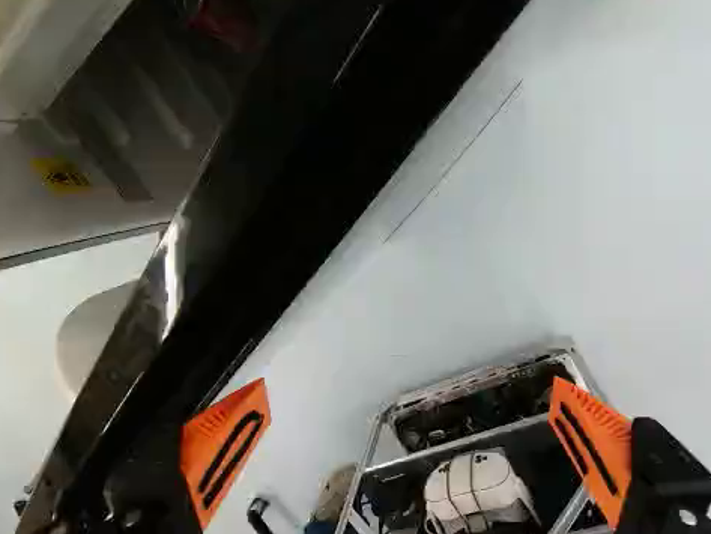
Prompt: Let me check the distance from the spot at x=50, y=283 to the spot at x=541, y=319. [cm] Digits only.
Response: 148.4

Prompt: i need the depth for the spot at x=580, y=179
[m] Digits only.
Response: 0.769

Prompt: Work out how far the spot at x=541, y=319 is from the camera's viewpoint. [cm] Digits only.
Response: 86.5

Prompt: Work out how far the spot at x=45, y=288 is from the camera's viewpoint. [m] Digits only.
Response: 1.253

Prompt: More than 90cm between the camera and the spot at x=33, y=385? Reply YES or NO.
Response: YES

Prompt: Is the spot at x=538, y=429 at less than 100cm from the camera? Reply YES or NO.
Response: YES

